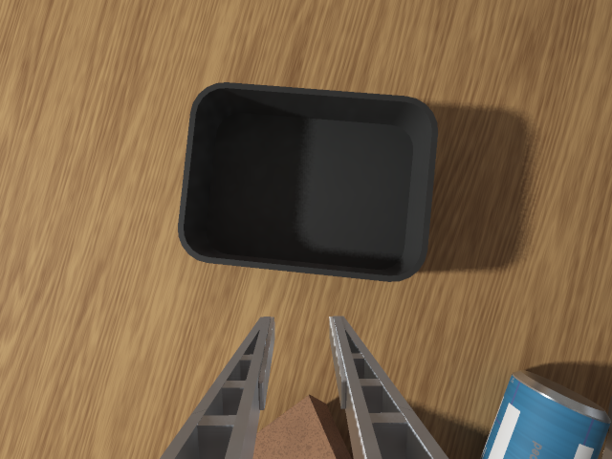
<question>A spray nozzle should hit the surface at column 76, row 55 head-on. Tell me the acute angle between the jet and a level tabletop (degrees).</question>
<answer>90 deg</answer>
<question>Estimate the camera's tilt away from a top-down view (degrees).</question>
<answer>3 deg</answer>
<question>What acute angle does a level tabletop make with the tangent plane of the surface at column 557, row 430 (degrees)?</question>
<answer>28 deg</answer>
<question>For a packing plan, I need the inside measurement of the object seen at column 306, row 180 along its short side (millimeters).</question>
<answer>110 mm</answer>
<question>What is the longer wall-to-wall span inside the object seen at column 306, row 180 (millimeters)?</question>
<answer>152 mm</answer>
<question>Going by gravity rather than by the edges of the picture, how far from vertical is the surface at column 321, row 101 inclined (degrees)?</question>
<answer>0 deg</answer>
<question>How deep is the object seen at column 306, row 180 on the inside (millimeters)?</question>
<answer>41 mm</answer>
